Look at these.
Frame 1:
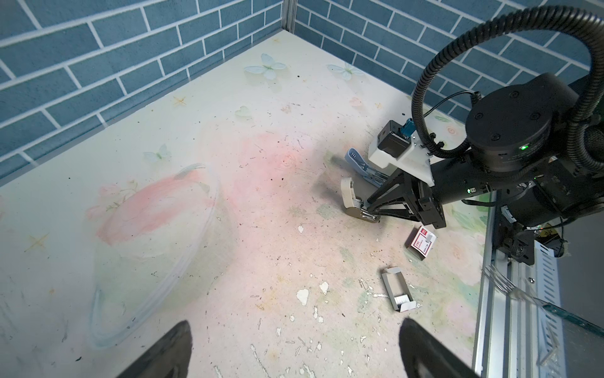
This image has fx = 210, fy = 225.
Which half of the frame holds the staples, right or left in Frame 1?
right

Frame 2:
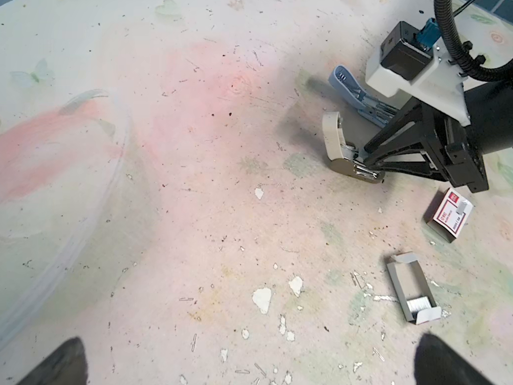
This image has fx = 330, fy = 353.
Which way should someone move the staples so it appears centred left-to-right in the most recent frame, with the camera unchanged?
left

